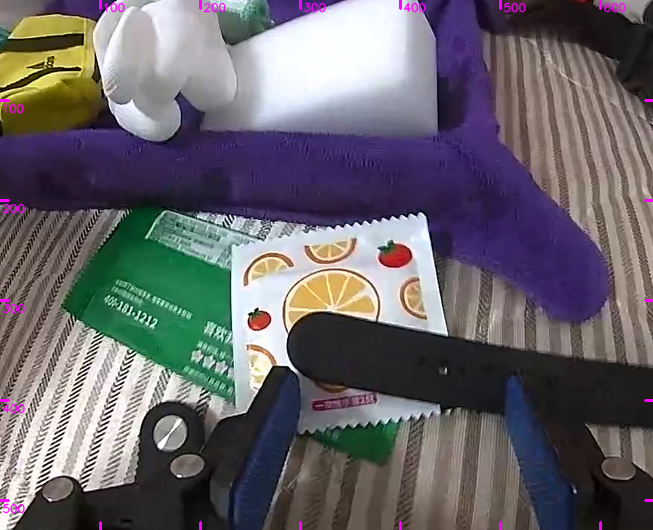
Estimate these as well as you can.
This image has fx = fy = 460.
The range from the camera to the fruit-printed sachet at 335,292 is 14 cm.
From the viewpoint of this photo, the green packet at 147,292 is 15 cm away.
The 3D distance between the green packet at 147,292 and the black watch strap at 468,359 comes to 11 cm.
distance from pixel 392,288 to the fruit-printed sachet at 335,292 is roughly 2 cm
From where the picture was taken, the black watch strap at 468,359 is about 12 cm away.
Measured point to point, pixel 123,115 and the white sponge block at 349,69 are 8 cm apart.
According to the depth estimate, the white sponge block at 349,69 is 13 cm from the camera.
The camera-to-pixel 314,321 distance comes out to 13 cm.
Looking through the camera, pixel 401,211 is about 14 cm away.
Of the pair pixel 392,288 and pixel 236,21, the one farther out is pixel 236,21.
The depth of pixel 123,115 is 14 cm.
